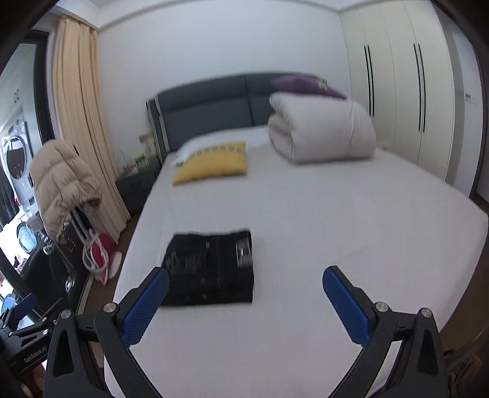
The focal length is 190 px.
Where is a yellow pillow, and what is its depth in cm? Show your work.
Pixel: (225, 159)
Edges: (180, 167), (244, 157)
Size in pixels = sqrt((244 - 180)^2 + (167 - 157)^2) = 65 px
Physical size: about 44.7 cm
Distance = focal length * physical size / size in pixels = 190 * 44.7 / 65 = 130.7 cm
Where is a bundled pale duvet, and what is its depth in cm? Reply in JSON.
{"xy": [308, 127], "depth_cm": 102.8}
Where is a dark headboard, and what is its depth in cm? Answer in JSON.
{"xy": [184, 112], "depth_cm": 166.9}
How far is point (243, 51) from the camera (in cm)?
152.6
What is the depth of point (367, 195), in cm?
87.5
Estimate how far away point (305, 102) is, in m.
1.023
